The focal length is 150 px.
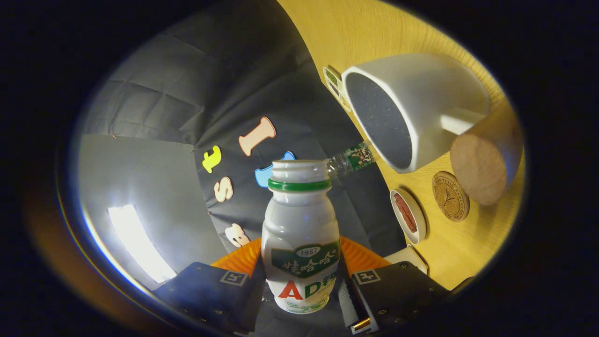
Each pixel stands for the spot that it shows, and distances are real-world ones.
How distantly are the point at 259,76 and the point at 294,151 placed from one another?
2.177 feet

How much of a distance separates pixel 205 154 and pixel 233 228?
30.27 inches

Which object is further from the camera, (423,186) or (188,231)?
(188,231)

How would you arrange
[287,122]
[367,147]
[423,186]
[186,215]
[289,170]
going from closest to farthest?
[289,170]
[423,186]
[367,147]
[287,122]
[186,215]

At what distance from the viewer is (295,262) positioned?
0.083 metres

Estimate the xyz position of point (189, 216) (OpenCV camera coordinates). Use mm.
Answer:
(-1033, 431, 1059)

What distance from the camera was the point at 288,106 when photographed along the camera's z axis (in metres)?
0.830

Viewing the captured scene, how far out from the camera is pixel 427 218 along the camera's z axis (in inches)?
9.34

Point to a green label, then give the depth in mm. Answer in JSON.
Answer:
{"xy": [351, 159], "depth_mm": 349}

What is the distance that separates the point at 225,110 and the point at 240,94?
0.692 feet

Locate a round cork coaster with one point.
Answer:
(450, 195)

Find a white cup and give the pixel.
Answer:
[412, 107]

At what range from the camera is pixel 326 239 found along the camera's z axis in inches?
3.50

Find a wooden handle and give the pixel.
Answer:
[484, 164]

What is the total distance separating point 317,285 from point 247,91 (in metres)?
1.195

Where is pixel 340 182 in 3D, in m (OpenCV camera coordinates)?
(0.168, 0.044, 0.692)

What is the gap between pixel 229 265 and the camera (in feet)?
0.250

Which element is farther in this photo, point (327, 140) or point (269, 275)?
point (327, 140)

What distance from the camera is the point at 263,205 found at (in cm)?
86.6

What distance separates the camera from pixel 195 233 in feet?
3.302

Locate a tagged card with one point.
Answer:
(334, 86)

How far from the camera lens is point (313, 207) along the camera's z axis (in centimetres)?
9.0

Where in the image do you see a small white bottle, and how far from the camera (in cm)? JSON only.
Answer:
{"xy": [300, 244], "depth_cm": 8.4}
